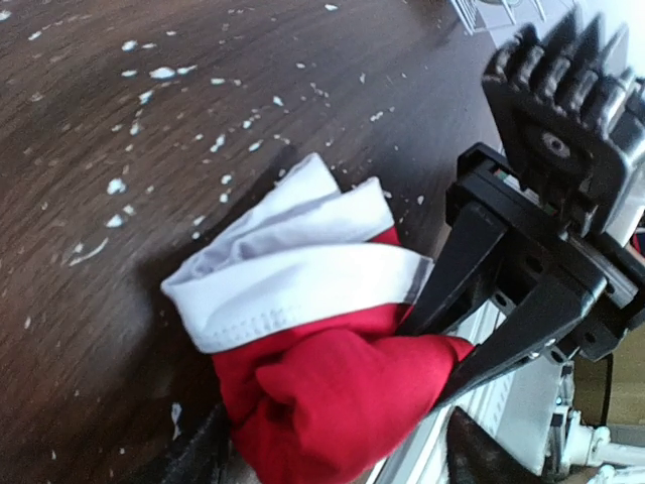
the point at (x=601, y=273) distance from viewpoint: 9.1 cm.
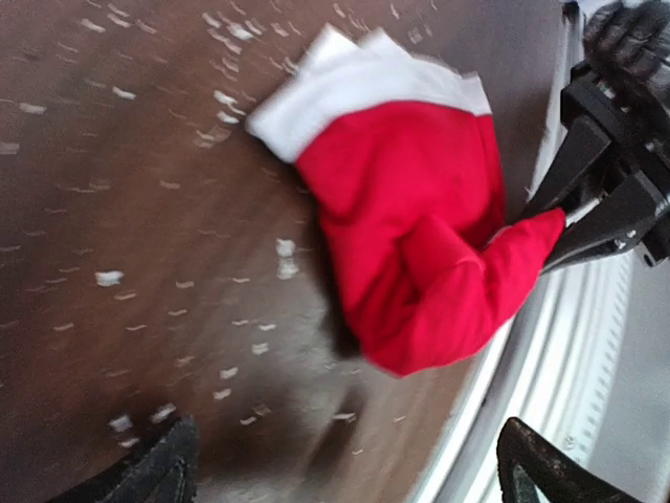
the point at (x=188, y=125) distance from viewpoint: 12.1 cm.
